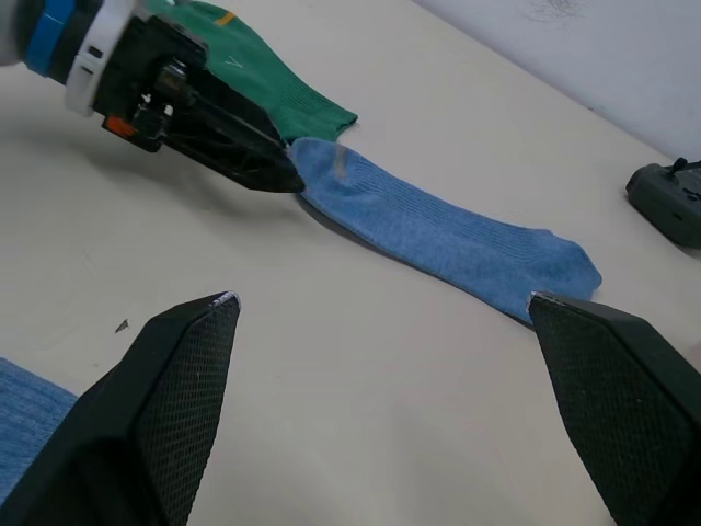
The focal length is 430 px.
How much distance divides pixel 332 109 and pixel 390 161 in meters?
0.068

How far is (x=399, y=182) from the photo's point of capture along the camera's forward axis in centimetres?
30.4

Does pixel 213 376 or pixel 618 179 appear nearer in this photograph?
pixel 213 376

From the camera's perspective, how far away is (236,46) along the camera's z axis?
1.169ft

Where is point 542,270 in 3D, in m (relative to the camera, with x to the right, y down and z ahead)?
(0.131, 0.006, 0.290)

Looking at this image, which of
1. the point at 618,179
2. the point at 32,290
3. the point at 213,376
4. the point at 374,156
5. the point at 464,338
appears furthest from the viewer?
the point at 618,179

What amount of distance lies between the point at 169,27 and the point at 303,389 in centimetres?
17.2

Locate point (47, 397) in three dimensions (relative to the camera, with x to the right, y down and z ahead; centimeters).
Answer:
(-10.1, 4.5, 14.3)

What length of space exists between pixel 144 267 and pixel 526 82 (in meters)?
0.570

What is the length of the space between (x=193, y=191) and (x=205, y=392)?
183 mm

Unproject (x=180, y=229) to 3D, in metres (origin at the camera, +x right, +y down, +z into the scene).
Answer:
(-0.087, -0.017, 0.219)

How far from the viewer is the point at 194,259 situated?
0.210 metres

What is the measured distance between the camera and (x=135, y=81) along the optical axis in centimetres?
19.1

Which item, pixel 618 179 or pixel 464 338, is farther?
pixel 618 179

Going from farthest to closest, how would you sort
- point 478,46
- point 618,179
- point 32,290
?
point 478,46 → point 618,179 → point 32,290

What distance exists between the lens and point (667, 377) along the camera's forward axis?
0.062m

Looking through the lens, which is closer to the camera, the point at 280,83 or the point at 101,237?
the point at 101,237

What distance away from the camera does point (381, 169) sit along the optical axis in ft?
1.008

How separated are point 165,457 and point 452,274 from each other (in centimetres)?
22.0

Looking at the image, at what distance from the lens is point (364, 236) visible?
10.07 inches

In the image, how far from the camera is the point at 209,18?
387mm

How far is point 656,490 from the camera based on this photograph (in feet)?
0.201

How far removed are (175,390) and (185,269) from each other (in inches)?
5.81
